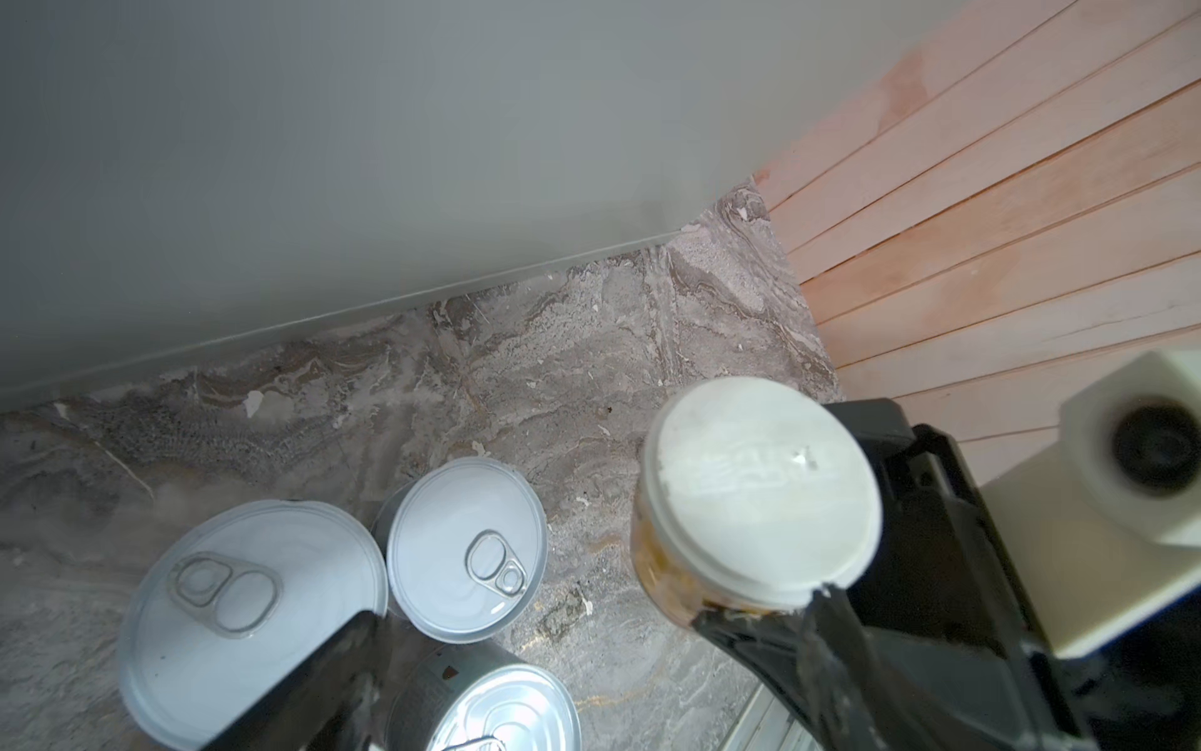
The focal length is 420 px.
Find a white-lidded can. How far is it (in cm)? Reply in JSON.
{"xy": [465, 551], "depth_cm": 19.4}
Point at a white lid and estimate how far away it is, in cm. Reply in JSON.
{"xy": [757, 470], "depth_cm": 12.0}
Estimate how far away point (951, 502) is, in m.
0.145
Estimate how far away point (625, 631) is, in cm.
29.7
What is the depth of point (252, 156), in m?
0.108
